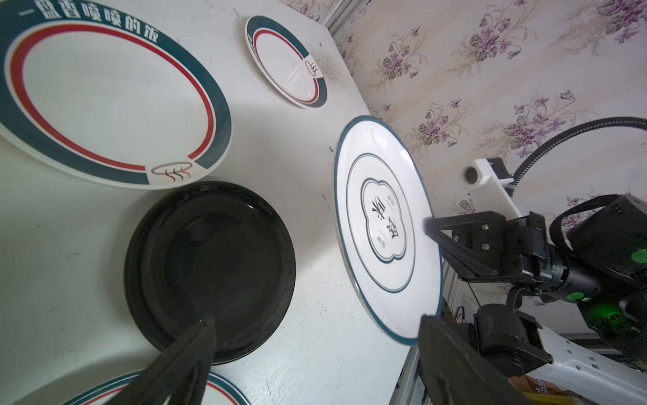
i need the depth for the round glossy black plate @ 210,270
Use cm. Return JSON.
Answer: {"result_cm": 20.8}
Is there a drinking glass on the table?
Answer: No, only plates.
How far off is the surface at 194,55 from whoever took this picture? Use cm. Return JSON.
Answer: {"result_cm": 29.2}
Which is farther from the spot the photo was taken from, the surface at 444,125 or the surface at 193,134? Return JSON.
Answer: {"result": "surface at 444,125"}
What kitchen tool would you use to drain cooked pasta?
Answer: A colander.
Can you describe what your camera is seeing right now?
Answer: Several round plates are on or above a white table, with one white plate held upright by a robot arm's gripper, near a wall with floral wallpaper.
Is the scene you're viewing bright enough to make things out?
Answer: Yes, it's lit well enough.
